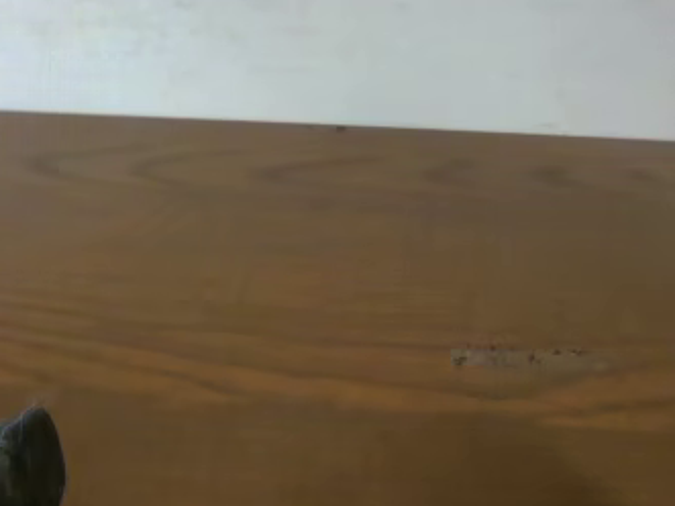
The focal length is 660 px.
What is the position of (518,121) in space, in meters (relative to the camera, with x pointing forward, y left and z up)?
(0.582, -0.163, 0.118)

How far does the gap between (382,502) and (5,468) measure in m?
0.22

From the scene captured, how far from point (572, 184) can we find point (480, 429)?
269 millimetres

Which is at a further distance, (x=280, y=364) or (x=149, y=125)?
(x=149, y=125)

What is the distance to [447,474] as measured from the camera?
11.45 inches

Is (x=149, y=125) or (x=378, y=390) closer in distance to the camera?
(x=378, y=390)

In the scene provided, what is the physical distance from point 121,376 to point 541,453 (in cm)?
21.2

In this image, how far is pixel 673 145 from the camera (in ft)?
1.86

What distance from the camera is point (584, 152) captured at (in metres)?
0.56

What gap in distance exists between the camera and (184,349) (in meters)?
0.36

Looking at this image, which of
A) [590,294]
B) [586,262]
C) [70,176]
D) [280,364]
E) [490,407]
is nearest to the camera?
[490,407]

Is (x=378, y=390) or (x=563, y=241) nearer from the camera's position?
(x=378, y=390)

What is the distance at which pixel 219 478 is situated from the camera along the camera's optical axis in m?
0.29

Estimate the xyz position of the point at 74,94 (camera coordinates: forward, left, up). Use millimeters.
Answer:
(619, 240, 145)

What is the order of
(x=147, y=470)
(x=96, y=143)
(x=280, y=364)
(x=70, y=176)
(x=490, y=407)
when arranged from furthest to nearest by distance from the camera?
(x=96, y=143) > (x=70, y=176) > (x=280, y=364) > (x=490, y=407) > (x=147, y=470)

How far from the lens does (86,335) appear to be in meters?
0.38

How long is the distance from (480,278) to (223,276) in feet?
0.53

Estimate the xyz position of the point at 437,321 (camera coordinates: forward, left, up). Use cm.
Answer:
(37.7, -5.8, -3.9)

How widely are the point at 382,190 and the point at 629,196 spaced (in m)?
0.19

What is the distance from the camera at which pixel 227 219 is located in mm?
474

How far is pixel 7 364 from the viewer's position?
359mm

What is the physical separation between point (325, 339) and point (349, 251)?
0.09m

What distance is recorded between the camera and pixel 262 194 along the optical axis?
505 mm
